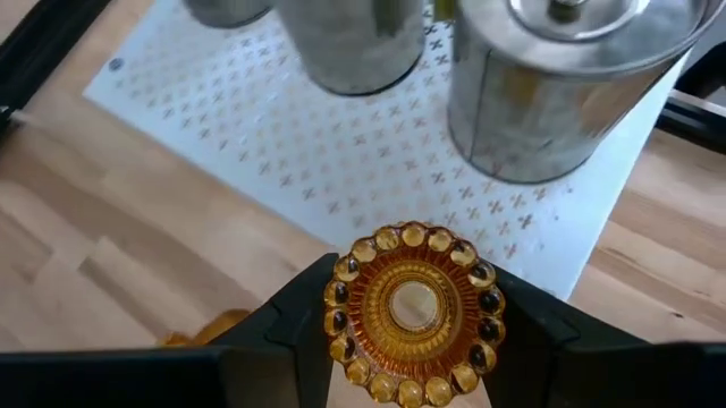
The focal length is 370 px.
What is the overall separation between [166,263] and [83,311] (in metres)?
0.100

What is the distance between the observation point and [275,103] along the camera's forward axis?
0.709ft

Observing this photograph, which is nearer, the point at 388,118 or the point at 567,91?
the point at 567,91

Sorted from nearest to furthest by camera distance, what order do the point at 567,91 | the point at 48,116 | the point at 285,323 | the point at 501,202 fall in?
the point at 285,323 < the point at 567,91 < the point at 501,202 < the point at 48,116

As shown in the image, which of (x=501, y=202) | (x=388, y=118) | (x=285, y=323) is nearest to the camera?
(x=285, y=323)

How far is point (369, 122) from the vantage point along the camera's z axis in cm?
20.2

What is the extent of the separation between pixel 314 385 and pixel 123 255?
0.400 meters

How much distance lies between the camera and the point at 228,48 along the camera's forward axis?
23.3 centimetres

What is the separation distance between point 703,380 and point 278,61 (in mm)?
232

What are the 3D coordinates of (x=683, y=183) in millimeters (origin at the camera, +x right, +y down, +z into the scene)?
(266, -19, 311)

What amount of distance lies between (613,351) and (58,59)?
642 mm

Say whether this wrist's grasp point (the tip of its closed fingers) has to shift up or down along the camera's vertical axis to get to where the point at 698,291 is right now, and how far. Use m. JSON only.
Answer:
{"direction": "down", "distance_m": 0.050}

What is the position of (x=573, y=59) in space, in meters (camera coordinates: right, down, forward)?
(0.059, -0.042, 0.106)

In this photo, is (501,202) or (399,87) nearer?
(501,202)

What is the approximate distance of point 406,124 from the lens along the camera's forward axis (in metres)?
0.198

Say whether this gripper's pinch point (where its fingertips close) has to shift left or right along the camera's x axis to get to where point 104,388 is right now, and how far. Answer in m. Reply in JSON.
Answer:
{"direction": "left", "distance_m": 0.036}

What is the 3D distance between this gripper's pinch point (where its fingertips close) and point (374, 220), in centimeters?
7.9

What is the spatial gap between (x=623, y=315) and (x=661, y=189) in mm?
114

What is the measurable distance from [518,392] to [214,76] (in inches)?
9.21

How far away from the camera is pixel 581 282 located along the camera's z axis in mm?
305

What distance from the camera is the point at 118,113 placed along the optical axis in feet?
0.772

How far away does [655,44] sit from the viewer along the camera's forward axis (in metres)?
0.103

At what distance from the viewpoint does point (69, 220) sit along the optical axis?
0.407m

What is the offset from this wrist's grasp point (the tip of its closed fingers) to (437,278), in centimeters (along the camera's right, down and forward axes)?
(0.4, -0.3, -2.9)

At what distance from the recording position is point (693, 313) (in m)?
0.286

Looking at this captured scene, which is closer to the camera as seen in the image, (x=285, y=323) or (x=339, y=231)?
(x=285, y=323)

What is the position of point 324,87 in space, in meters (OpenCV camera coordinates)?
(-0.027, -0.068, 0.213)
